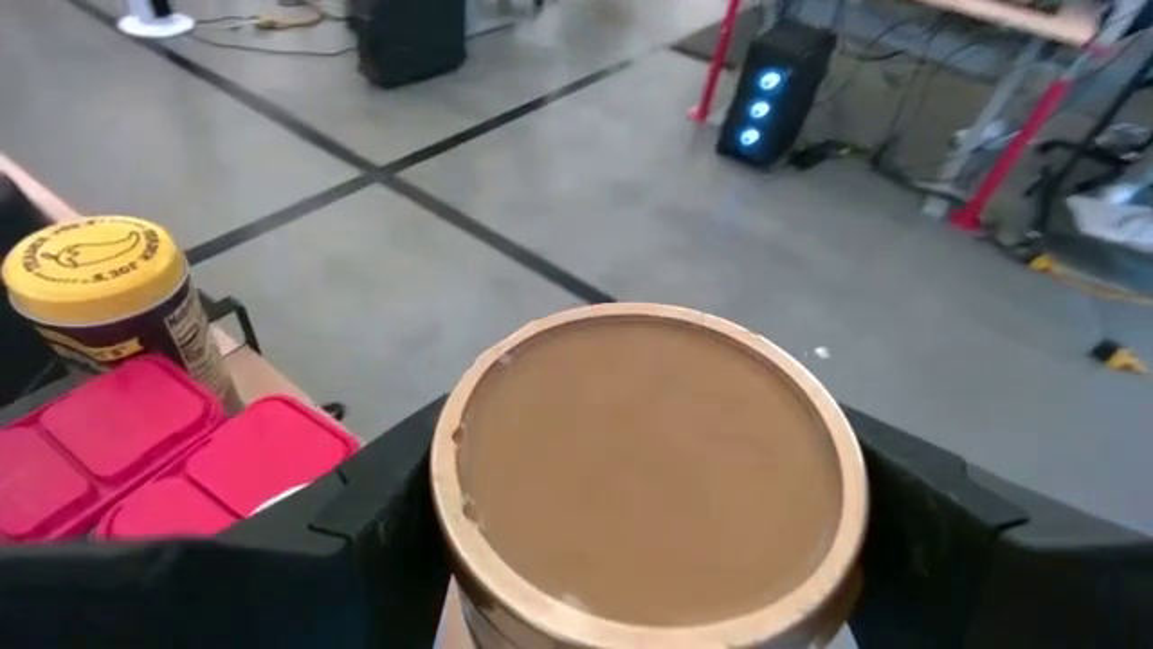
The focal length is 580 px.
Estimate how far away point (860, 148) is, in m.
2.592
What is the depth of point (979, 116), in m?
2.453
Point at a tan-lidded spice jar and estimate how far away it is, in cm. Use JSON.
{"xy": [649, 471], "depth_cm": 8.6}
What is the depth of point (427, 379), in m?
1.444
